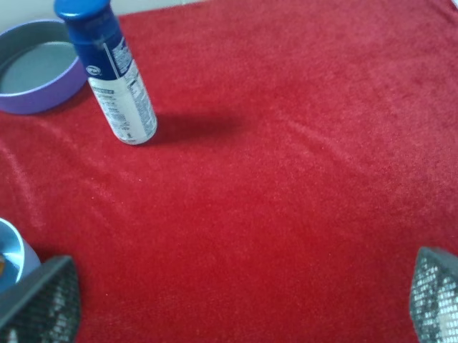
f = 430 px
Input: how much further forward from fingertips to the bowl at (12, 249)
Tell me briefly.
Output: About 263 millimetres along the axis.
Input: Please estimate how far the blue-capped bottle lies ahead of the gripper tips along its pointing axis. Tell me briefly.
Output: Roughly 313 millimetres ahead of the tips.
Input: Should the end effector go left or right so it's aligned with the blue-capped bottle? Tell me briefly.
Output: Left, I think.
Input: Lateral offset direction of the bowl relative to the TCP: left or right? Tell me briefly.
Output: My answer: left.
